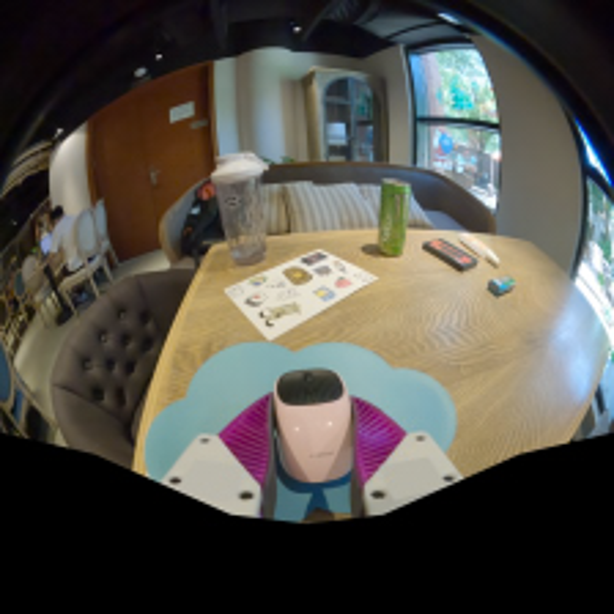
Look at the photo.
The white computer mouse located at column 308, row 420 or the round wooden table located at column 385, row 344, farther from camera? round wooden table
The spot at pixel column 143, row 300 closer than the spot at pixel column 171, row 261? Yes
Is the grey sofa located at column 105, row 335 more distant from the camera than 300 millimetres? Yes
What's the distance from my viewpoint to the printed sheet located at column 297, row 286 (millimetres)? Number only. 385
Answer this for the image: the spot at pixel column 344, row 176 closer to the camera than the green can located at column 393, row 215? No
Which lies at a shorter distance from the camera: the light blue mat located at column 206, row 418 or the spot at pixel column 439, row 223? light blue mat located at column 206, row 418
